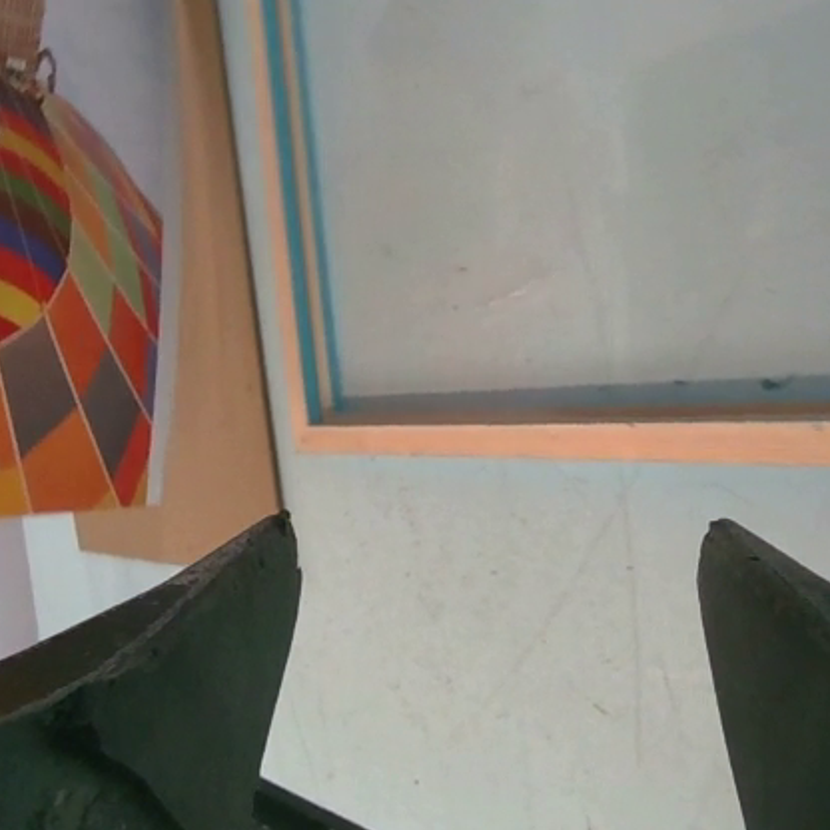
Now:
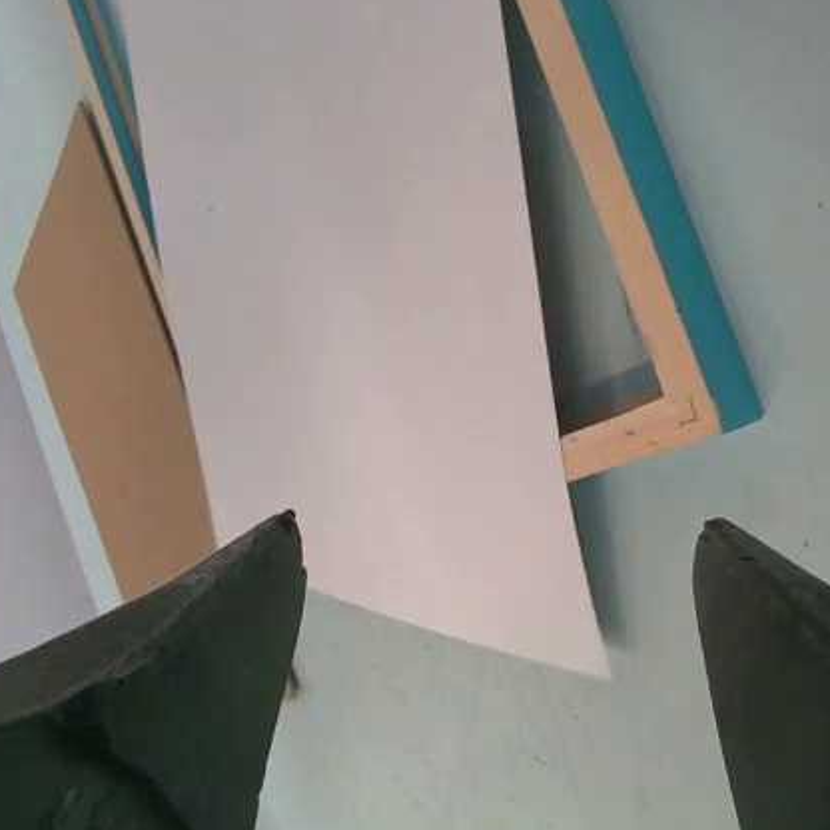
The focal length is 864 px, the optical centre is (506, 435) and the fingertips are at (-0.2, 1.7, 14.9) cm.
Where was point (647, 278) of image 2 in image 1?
out of view
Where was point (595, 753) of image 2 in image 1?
[677, 716]
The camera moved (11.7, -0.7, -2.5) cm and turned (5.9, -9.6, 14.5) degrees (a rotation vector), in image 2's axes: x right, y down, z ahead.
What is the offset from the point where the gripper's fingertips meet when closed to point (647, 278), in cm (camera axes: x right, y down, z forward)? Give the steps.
In image 1: out of view, so can't triangulate
Estimated depth ≈ 23.4 cm
Right of the camera = (x - centre x) * depth / focal length = (647 - 506) * 23.4 / 864 = 3.8 cm
Down from the camera = (y - centre y) * depth / focal length = (278 - 435) * 23.4 / 864 = -4.3 cm
From the fingertips = (right, down, depth) - fingertips = (3.8, -4.3, 23.4) - (-0.2, 1.7, 14.9) = (4.0, -6.0, 8.5) cm
Between the fingers? no
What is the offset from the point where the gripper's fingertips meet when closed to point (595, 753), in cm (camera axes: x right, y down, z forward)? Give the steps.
In image 1: (677, 716)
Lens distortion: small
Corrected for the turn = (677, 716) rotated by (-5.9, 9.6, -14.5) degrees = (928, 760)
Disparity in x = 928 - 595 = 333 px
Pixels from centre = 928 - 506 = 422 px
Depth = (focal length * move right - pixels from centre * move ahead) / disparity = (864 * 11.7 - 422 * (-2.5)) / 333 = (10108.8 - (-1055)) / 333 = 11163.8 / 333 = 33.5 cm
Right of the camera = (x - centre x) * depth / focal length = (595 - 506) * 33.5 / 864 = 3.5 cm
Down from the camera = (y - centre y) * depth / focal length = (753 - 435) * 33.5 / 864 = 12.3 cm
From the fingertips = (right, down, depth) - fingertips = (3.5, 12.3, 33.5) - (-0.2, 1.7, 14.9) = (3.7, 10.6, 18.6) cm
Between the fingers? no
